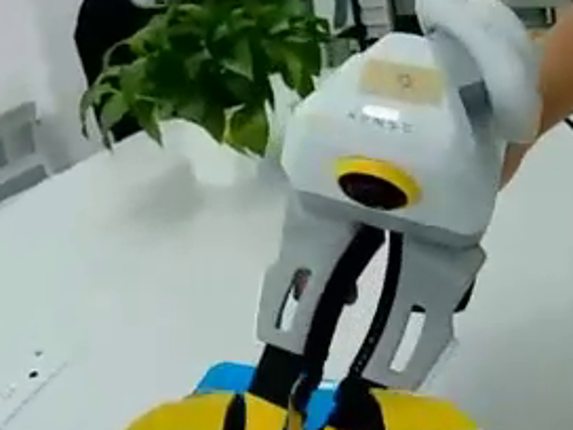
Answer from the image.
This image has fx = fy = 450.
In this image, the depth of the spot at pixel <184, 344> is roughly 0.38 meters.
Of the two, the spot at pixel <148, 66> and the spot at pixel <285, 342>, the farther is the spot at pixel <148, 66>.
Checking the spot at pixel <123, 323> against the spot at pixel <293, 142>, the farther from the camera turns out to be the spot at pixel <123, 323>.
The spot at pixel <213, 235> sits 0.56 meters from the camera.
